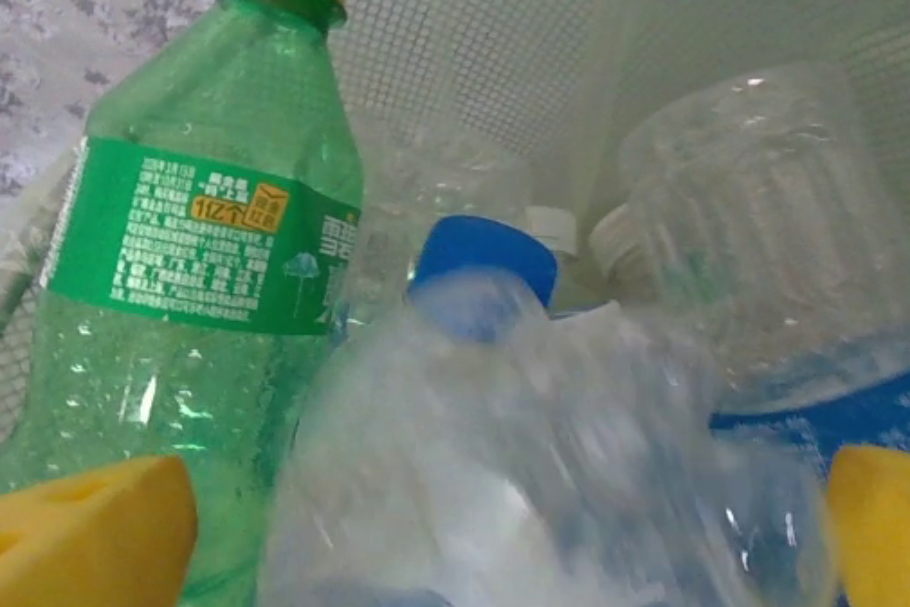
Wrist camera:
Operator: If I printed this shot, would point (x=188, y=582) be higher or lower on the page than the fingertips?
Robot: Lower.
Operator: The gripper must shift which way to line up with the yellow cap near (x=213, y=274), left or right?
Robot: Left.
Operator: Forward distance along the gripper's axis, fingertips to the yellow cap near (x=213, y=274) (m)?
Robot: 0.047 m.
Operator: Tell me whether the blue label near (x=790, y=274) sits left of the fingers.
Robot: Nope.
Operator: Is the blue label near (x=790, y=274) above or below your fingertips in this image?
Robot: Above.
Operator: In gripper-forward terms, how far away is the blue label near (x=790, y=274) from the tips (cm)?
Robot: 7.4 cm.
